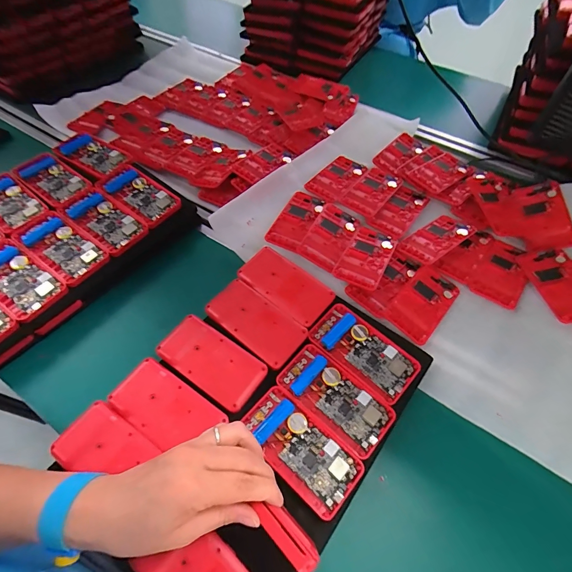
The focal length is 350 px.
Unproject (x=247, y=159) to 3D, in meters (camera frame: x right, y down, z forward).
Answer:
(-0.064, -0.213, 0.582)

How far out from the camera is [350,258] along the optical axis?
48.4cm

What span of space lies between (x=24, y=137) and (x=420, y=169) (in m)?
0.694

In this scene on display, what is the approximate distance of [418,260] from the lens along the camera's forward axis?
49.4 centimetres

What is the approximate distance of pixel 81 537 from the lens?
9.66 inches

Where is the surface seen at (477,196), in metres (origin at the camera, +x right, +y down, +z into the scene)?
(0.306, -0.143, 0.553)

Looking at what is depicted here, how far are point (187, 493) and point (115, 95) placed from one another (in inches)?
30.56

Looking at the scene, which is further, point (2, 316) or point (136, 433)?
point (2, 316)

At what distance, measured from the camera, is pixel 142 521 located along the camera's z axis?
242 millimetres

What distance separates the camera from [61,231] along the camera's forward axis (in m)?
0.445

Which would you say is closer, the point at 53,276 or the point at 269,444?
the point at 269,444

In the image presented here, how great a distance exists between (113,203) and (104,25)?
0.482 m

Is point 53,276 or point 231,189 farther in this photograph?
point 231,189

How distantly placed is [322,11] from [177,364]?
770 mm

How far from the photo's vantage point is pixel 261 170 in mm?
577

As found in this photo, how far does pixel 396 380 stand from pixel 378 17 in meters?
0.959

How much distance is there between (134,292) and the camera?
46.9 cm

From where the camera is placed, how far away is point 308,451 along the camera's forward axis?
34.6cm

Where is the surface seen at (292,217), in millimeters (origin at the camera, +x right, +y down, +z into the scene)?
(10, -102, 521)

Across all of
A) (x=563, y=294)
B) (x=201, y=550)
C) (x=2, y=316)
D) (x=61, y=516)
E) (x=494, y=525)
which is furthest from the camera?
(x=563, y=294)

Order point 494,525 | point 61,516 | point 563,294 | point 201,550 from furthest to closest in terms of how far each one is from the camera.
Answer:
1. point 563,294
2. point 494,525
3. point 201,550
4. point 61,516

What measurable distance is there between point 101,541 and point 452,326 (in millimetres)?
413

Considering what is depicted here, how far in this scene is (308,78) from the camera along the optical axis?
76.0cm
